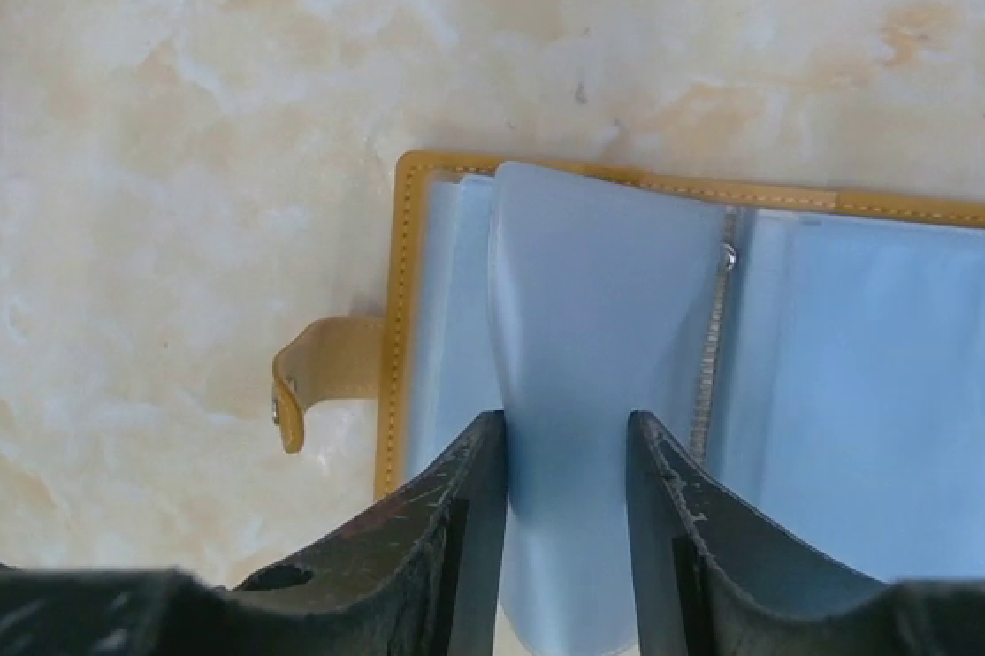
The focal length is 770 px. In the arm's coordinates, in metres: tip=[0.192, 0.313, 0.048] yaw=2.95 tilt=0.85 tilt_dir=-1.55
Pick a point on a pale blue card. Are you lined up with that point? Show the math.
Pale blue card: pixel (598, 301)
Spot straight below the gripper: (578, 419)
Offset right in the image ≈ 0.002 m
Offset up in the image ≈ 0.024 m
Image right, in the arm's axes = (cos(yaw), sin(yaw)) = (cos(2.95), sin(2.95)) = (-0.982, 0.190)
Image up, in the arm's axes = (-sin(yaw), cos(yaw)) = (-0.190, -0.982)
Move = offset right × image right + offset up × image up = 0.002 × (-0.982, 0.190) + 0.024 × (-0.190, -0.982) = (-0.007, -0.023) m
Target = tip + move = (0.192, 0.313) + (-0.007, -0.023) = (0.185, 0.290) m
Distance to move = √((-0.007)² + (-0.023)²) = 0.024 m
Lined up (within 0.02 m)? 0.024 ≥ 0.02, so no
